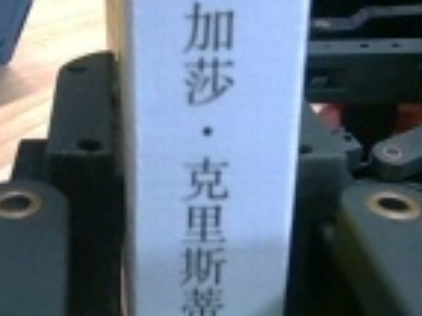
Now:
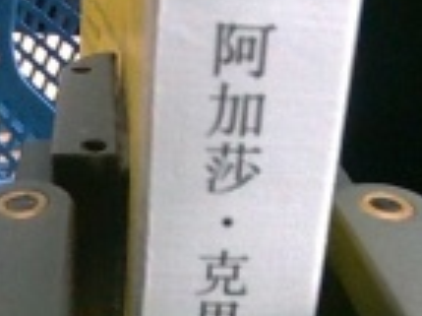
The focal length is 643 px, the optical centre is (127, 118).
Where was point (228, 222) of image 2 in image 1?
moved
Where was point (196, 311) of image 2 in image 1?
moved
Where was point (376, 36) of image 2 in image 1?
out of view
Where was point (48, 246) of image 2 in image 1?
on the gripper
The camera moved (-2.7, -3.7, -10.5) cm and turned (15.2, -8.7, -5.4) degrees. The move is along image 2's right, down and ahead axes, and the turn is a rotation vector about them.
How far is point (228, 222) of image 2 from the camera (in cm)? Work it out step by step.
In image 1: it moved, so can't triangulate
Depth by eye ~ 6.6 cm
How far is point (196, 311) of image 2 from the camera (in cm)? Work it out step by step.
In image 1: it moved, so can't triangulate
Depth by eye ~ 6.8 cm
